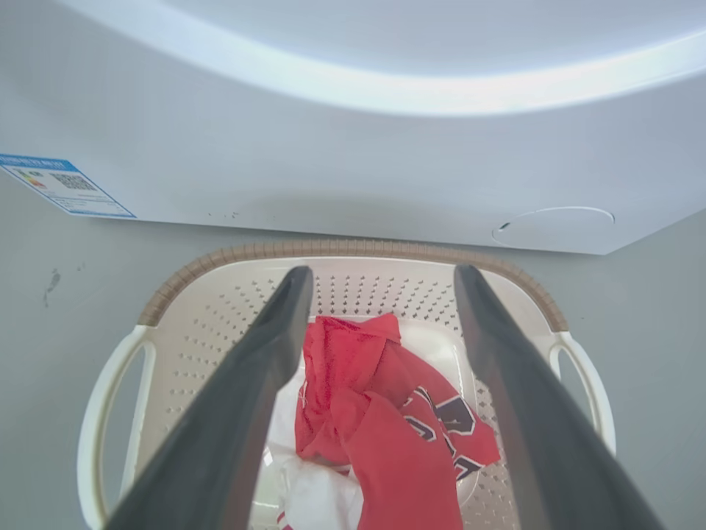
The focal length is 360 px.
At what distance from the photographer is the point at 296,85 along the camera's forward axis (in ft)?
0.695

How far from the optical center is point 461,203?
1.033 feet

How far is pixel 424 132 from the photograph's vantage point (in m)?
0.230

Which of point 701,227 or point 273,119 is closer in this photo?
point 273,119

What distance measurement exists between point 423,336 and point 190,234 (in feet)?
0.940

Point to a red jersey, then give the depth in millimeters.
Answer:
(378,419), 288 millimeters

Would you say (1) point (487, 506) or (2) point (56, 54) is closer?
(2) point (56, 54)

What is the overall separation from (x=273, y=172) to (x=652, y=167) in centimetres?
28.5

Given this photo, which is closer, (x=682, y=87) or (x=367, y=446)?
(x=682, y=87)

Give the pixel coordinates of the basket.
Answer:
(363, 248)

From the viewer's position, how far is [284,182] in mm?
308

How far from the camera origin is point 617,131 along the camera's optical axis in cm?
20.7

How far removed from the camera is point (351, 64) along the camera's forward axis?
0.206m

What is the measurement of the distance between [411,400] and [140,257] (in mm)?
328

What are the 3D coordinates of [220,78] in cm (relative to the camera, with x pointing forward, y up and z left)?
(20.5, 10.3, 7.3)

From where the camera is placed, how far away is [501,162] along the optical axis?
0.251 meters

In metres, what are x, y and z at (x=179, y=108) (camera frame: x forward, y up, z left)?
(0.232, 0.097, 0.107)

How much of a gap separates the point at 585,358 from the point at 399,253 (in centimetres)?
14.8

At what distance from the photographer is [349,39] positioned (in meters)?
0.193
